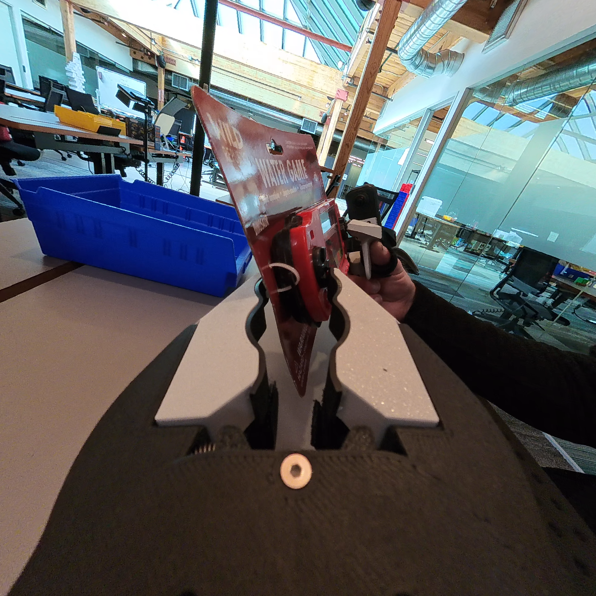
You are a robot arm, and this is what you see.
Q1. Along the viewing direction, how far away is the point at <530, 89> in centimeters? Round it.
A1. 295

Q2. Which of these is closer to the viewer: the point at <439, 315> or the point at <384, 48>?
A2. point at <439, 315>

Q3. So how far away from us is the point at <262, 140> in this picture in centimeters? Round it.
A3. 13

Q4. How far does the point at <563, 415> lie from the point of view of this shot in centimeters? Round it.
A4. 32

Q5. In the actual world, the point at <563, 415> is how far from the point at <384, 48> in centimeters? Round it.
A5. 427

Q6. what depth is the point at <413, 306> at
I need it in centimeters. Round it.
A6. 37

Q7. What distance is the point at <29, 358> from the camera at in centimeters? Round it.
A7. 23

